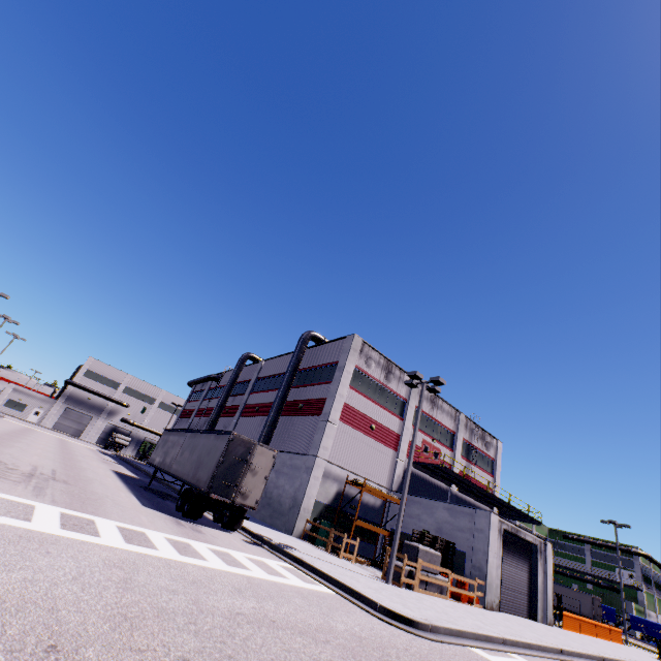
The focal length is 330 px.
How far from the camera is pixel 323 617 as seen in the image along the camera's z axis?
7.63 m

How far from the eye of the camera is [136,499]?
50.1 ft

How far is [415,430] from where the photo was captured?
17703 mm

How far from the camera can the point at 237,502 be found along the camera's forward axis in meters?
15.2

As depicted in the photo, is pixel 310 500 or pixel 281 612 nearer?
pixel 281 612

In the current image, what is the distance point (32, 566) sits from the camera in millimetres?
5023

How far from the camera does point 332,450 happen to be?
23797mm

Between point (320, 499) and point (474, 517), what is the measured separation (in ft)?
32.5

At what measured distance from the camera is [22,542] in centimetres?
577

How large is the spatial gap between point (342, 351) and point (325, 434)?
22.7ft

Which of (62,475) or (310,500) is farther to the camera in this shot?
(310,500)

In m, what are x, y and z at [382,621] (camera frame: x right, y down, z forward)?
(1.44, 8.02, 9.12)

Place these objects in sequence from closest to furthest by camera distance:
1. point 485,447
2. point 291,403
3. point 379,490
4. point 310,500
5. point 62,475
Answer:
point 62,475, point 310,500, point 379,490, point 291,403, point 485,447

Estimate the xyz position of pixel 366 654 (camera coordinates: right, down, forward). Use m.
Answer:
(0.68, 6.15, 6.27)

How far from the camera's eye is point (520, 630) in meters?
14.7

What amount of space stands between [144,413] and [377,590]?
250 feet

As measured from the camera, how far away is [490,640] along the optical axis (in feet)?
35.9

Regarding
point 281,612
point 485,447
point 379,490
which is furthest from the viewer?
point 485,447

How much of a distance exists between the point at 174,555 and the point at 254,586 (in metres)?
2.18

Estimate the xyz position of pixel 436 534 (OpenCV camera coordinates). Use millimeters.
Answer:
(7097, 13675, 22156)

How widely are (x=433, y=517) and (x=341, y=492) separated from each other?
6545mm

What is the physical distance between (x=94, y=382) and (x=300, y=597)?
7812 centimetres

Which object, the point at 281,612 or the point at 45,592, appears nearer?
the point at 45,592
